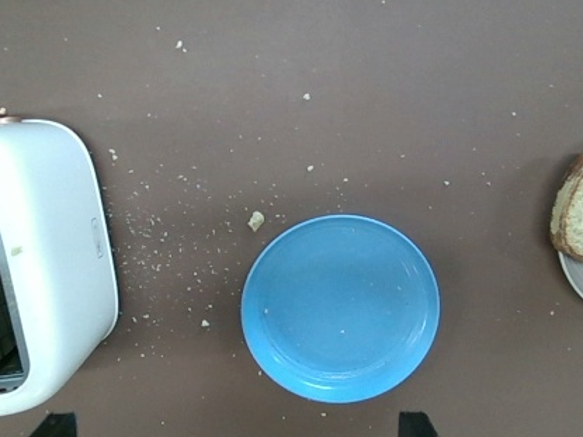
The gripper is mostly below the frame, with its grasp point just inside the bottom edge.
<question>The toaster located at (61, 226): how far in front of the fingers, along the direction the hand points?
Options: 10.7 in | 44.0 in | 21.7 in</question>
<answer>10.7 in</answer>
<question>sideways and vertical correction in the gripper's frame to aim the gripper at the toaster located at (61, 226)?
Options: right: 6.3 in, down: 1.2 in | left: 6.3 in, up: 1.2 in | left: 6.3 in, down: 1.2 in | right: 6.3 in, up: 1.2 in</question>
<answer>left: 6.3 in, up: 1.2 in</answer>
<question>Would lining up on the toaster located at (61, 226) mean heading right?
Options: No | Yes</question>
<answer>No</answer>
